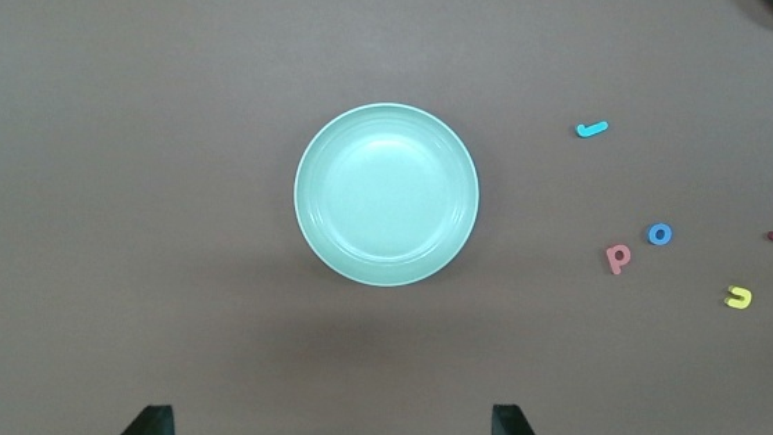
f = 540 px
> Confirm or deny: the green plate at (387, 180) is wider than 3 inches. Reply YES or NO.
YES
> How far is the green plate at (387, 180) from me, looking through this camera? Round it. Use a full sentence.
The depth of the green plate at (387, 180) is 59 centimetres.
